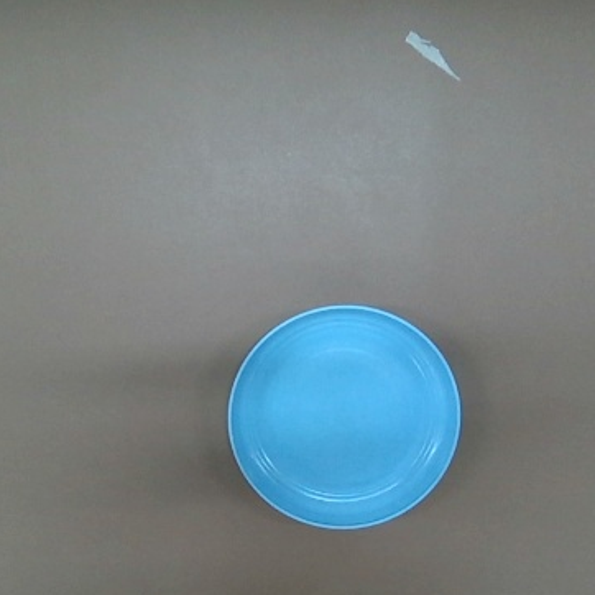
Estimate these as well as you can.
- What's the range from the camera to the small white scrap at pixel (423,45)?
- 50.1 cm
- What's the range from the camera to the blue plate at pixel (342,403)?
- 55.7 cm
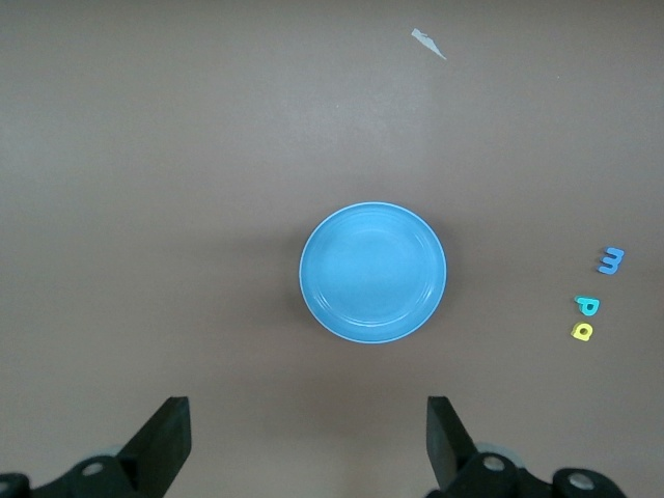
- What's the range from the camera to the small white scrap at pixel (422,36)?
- 49.9 cm
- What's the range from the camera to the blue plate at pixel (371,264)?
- 55.5 cm
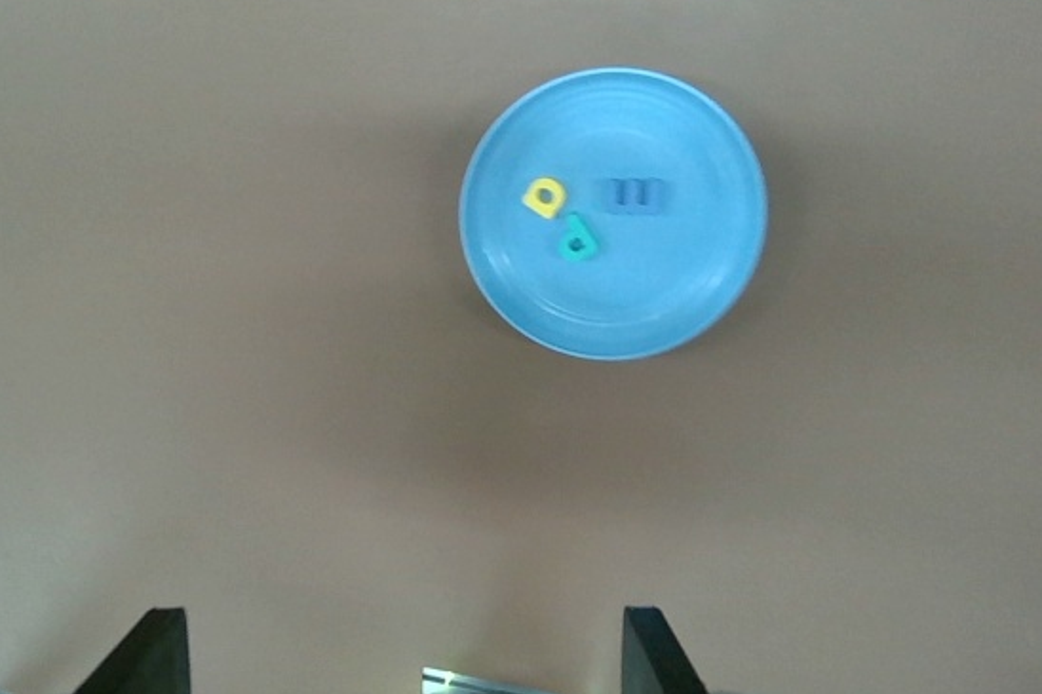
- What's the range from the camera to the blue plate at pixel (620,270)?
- 51.5 cm
